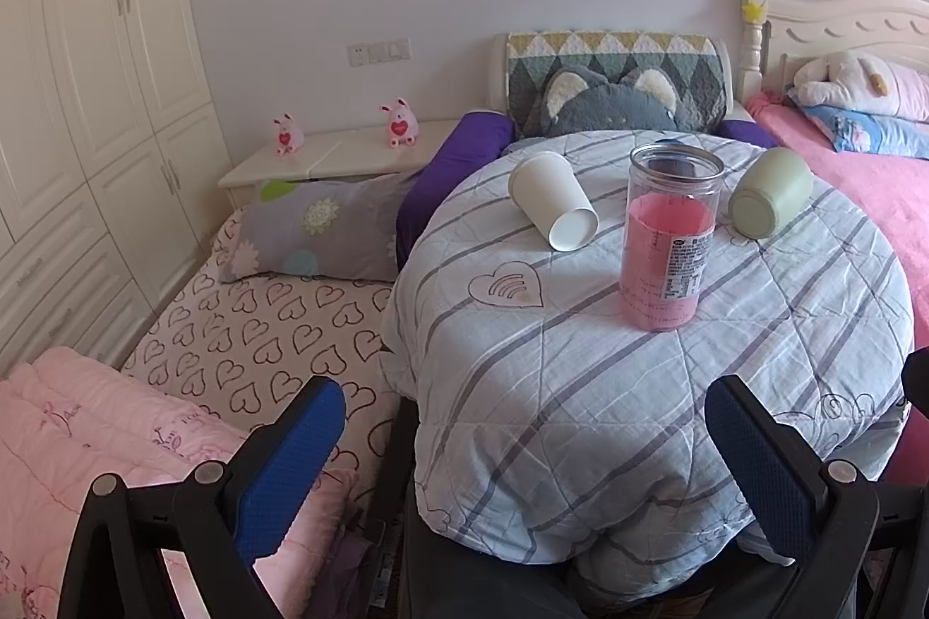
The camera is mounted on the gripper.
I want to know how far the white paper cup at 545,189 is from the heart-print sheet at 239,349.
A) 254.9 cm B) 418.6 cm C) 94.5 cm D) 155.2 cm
C)
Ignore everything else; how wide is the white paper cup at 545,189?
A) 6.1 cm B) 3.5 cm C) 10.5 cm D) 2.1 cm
A)
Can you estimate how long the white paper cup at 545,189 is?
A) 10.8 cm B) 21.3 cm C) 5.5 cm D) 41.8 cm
A)
